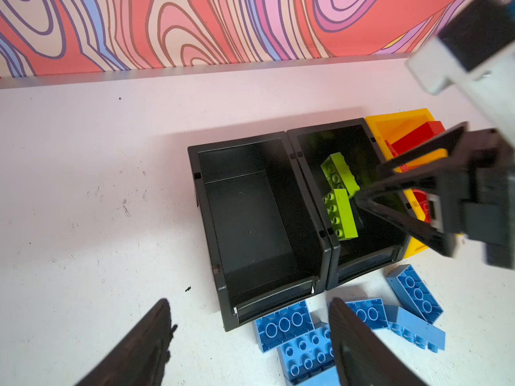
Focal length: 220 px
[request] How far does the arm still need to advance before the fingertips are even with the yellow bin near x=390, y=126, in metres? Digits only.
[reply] 0.262
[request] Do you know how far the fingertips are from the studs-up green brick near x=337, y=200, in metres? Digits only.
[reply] 0.238
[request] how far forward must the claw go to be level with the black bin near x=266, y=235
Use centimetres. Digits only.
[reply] 17.4
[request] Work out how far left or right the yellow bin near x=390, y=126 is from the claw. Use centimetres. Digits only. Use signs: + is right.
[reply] +21.3
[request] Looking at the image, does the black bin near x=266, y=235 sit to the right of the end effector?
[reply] Yes
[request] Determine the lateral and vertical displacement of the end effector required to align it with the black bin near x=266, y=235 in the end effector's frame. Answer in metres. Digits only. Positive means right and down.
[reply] +0.025, +0.096
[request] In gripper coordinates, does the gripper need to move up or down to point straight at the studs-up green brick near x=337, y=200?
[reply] down
